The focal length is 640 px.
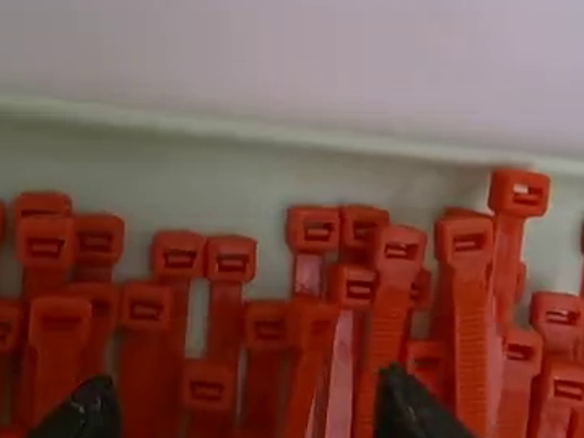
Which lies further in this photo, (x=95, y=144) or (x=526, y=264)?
(x=526, y=264)

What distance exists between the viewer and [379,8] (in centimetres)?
13.0

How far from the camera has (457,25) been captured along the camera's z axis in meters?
0.14

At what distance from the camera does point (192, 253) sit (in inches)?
4.53

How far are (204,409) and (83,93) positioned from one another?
0.202 feet

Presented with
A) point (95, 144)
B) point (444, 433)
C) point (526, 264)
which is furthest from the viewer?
point (526, 264)

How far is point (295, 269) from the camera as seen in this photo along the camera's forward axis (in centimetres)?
12.2

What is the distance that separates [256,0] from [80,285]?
64 millimetres

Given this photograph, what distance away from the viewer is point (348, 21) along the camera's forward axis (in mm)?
128

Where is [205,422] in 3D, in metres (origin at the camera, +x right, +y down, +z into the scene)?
(-0.016, 0.037, 0.116)

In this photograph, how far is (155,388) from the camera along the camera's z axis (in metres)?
0.11

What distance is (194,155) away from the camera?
117 millimetres

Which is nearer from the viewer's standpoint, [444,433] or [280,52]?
[444,433]

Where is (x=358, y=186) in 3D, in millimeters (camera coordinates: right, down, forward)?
(13, -6, 125)

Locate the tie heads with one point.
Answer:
(205, 386)

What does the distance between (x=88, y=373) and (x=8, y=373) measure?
0.52 inches

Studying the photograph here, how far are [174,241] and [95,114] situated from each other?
0.03m

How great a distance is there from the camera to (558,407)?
12.8cm
